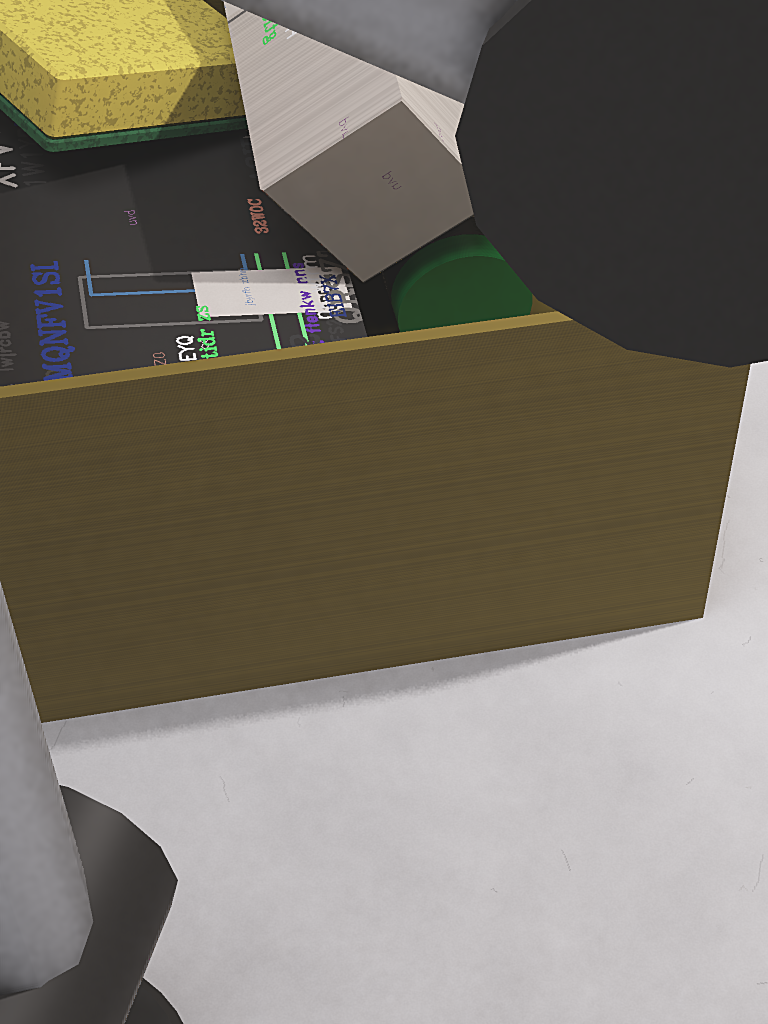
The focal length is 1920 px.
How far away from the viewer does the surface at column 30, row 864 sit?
47.5 centimetres or so.
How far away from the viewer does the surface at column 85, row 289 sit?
79.6 centimetres or so.
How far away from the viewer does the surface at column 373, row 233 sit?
79.5 centimetres or so.
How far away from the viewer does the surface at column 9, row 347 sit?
76.6 centimetres or so.
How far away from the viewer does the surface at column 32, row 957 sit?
49.6 centimetres or so.
